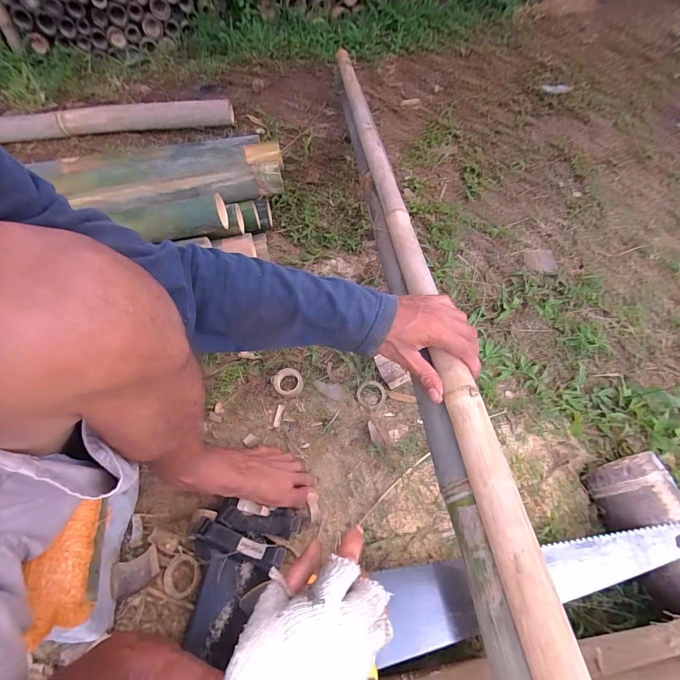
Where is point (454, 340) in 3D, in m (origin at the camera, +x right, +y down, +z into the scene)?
(0.132, 0.000, 0.415)

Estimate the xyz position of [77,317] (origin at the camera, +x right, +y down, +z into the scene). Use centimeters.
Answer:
(-13.1, -1.1, 17.9)

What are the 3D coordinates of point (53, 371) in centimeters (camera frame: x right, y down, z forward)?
(-14.4, 1.6, 18.1)

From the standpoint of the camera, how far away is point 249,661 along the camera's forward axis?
0.890 ft

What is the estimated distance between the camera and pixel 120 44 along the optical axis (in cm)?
141.7

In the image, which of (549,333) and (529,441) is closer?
(529,441)

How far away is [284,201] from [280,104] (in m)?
0.49

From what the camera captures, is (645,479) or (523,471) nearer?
(645,479)

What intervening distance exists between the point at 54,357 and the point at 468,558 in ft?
1.20

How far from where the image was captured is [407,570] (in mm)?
479

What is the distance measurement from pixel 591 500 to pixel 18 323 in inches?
27.08

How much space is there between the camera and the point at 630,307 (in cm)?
73.0

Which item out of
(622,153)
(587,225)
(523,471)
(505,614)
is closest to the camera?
(505,614)

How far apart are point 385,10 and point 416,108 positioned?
0.59 metres

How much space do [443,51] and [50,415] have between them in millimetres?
1641

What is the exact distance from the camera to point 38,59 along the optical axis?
135.6 centimetres

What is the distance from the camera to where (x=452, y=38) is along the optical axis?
1.36 meters

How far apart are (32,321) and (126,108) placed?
1.22 m

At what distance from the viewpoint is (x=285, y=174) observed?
1008mm

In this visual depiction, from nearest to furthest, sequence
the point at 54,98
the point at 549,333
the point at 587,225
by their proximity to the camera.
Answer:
1. the point at 549,333
2. the point at 587,225
3. the point at 54,98

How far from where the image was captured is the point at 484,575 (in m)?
0.32

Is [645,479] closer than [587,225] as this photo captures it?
Yes

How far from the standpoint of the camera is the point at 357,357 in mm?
726
